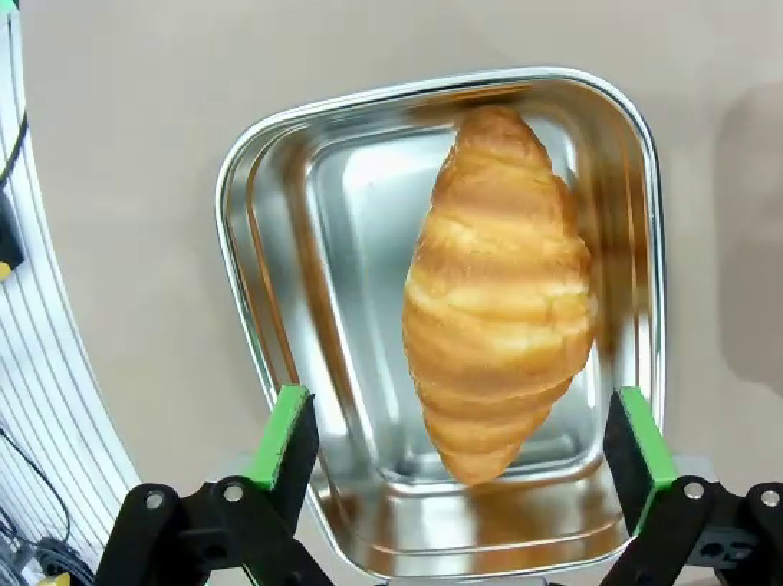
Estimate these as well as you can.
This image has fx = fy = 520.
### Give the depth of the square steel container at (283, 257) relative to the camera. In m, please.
0.17 meters

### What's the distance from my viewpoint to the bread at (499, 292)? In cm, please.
16 centimeters

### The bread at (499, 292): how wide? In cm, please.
6 centimeters

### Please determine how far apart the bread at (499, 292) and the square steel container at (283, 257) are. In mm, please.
75 millimeters

